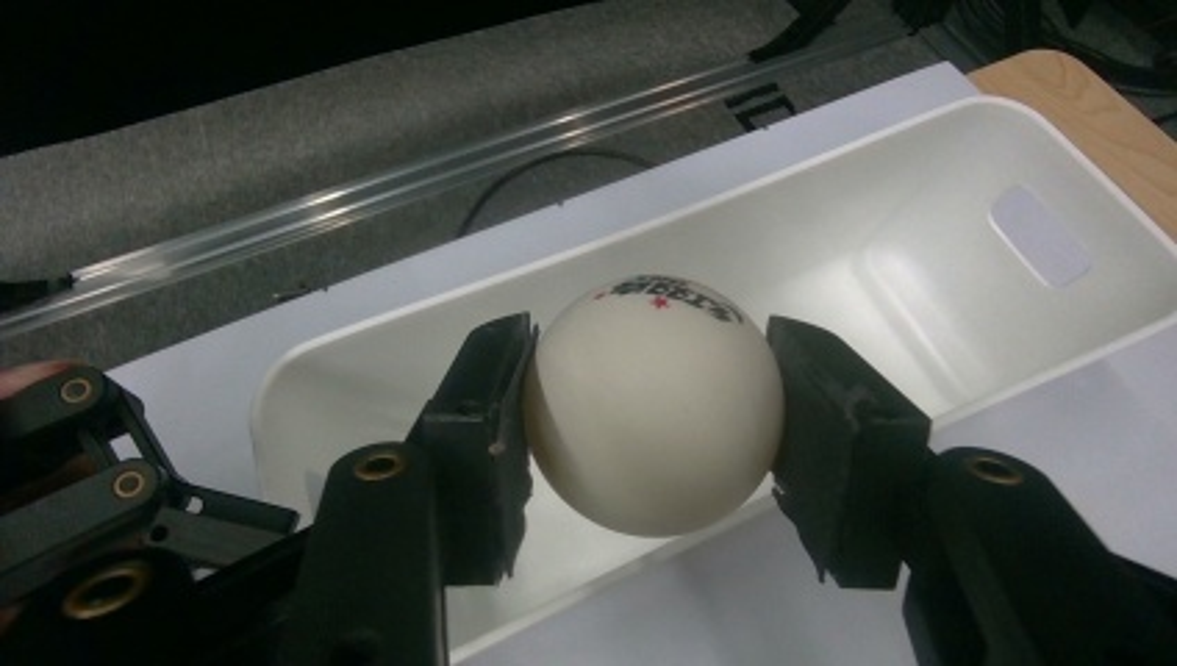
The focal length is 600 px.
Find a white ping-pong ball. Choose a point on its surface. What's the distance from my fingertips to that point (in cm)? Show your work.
Where the fingertips would meet: pixel (634, 378), depth ~ 11.2 cm
White ping-pong ball: pixel (650, 389), depth ~ 8.0 cm
Ahead = object depth - fingertip depth = 8.0 - 11.2 = -3.2 cm
Right of the fingertips ~ 0.0 cm
Down from the fingertips ~ -0.1 cm
Total distance = sqrt(ahead**2 + right**2 + down**2) = sqrt((-3.2)**2 + 0.0**2 + (-0.1)**2) = 3.2 cm
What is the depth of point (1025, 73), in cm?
37.5
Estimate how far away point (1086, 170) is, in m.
0.196
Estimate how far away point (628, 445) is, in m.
0.080
